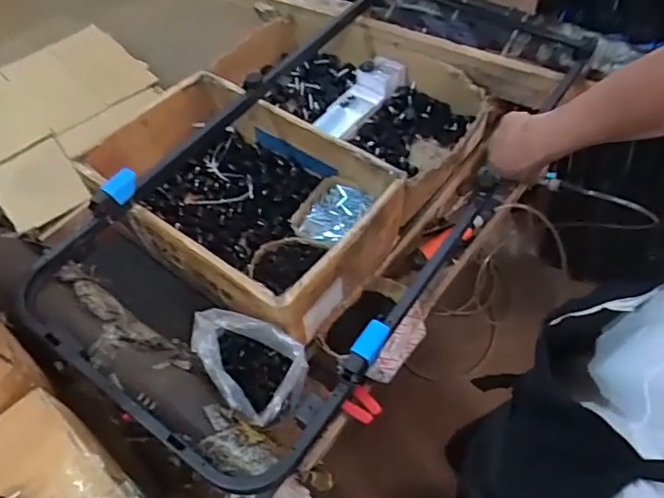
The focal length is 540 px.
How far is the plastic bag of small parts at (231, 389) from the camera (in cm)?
83.0
